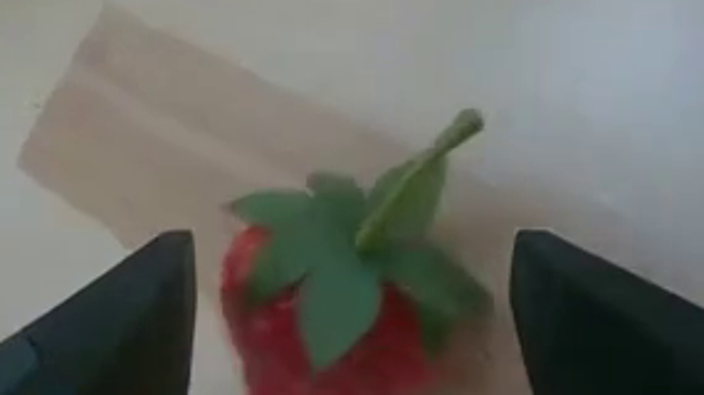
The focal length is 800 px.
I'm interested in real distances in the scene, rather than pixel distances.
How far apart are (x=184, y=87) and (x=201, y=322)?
0.044 meters

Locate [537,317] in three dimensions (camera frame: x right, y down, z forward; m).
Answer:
(0.022, 0.014, 0.101)

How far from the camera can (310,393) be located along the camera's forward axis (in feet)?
0.348

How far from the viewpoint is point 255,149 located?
14.2 cm

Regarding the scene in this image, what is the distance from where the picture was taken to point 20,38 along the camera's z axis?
16.4cm

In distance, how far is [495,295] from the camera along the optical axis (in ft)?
0.410

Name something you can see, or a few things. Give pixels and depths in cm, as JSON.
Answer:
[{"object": "red strawberry", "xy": [339, 322], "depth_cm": 9.6}]

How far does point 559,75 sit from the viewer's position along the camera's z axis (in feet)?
0.421

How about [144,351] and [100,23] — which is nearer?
[144,351]

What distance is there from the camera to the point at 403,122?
135mm

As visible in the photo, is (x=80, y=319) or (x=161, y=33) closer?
(x=80, y=319)

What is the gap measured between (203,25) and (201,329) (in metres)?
0.057

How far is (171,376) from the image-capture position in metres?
0.090

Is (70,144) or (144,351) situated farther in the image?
(70,144)

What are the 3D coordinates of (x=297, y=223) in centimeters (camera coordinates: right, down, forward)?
(-0.7, 0.3, 10.7)

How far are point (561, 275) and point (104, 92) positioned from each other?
9.9 centimetres

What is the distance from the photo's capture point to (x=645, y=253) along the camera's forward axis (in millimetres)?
120

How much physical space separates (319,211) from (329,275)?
12mm
